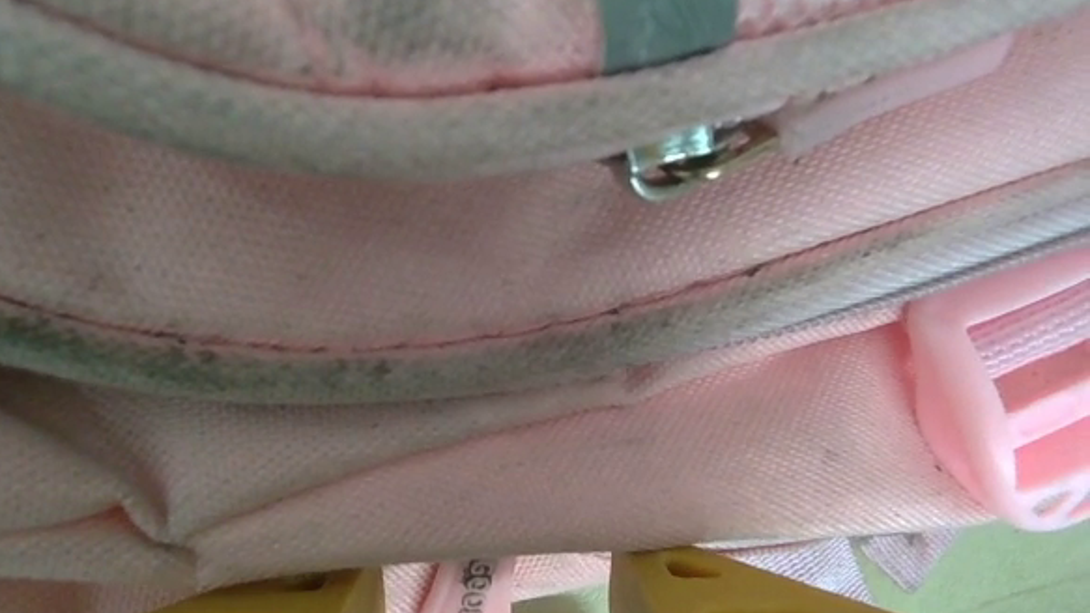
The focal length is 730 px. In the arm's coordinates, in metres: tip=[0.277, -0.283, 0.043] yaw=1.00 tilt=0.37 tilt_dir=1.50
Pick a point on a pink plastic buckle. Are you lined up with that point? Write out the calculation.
Pink plastic buckle: pixel (1008, 434)
Going straight down, the gripper lands at: (481, 553)
Offset right in the image ≈ 0.061 m
Offset up in the image ≈ 0.019 m
Image right, in the arm's axes = (cos(yaw), sin(yaw)) = (cos(1.00), sin(1.00)) = (0.540, 0.841)
Image up, in the arm's axes = (-sin(yaw), cos(yaw)) = (-0.841, 0.540)
Move = offset right · image right + offset up · image up = 0.061 · (0.540, 0.841) + 0.019 · (-0.841, 0.540) = (0.017, 0.062) m
Target = tip + move = (0.277, -0.283) + (0.017, 0.062) = (0.294, -0.221) m
Length of the move = √(0.017² + 0.062²) = 0.064 m
Lined up (within 0.02 m)? 0.064 ≥ 0.02, so no
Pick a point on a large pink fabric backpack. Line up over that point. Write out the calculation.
Large pink fabric backpack: pixel (402, 215)
Going straight down, the gripper lands at: (481, 553)
Offset right in the image ≈ -0.014 m
Offset up in the image ≈ 0.049 m
Image right, in the arm's axes = (cos(yaw), sin(yaw)) = (cos(1.00), sin(1.00)) = (0.540, 0.841)
Image up, in the arm's axes = (-sin(yaw), cos(yaw)) = (-0.841, 0.540)
Move = offset right · image right + offset up · image up = -0.014 · (0.540, 0.841) + 0.049 · (-0.841, 0.540) = (-0.049, 0.015) m
Target = tip + move = (0.277, -0.283) + (-0.049, 0.015) = (0.228, -0.268) m
Length of the move = √((-0.049)² + 0.015²) = 0.051 m
Lined up before moving (within 0.02 m)? 0.051 ≥ 0.02, so no
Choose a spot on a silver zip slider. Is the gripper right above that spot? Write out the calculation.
Silver zip slider: pixel (702, 154)
Going straight down, the gripper lands at: (481, 553)
Offset right in the image ≈ 0.010 m
Offset up in the image ≈ 0.055 m
Image right, in the arm's axes = (cos(yaw), sin(yaw)) = (cos(1.00), sin(1.00)) = (0.540, 0.841)
Image up, in the arm's axes = (-sin(yaw), cos(yaw)) = (-0.841, 0.540)
Move = offset right · image right + offset up · image up = 0.010 · (0.540, 0.841) + 0.055 · (-0.841, 0.540) = (-0.041, 0.038) m
Target = tip + move = (0.277, -0.283) + (-0.041, 0.038) = (0.236, -0.245) m
Length of the move = √((-0.041)² + 0.038²) = 0.056 m
Lined up (within 0.02 m)? 0.056 ≥ 0.02, so no
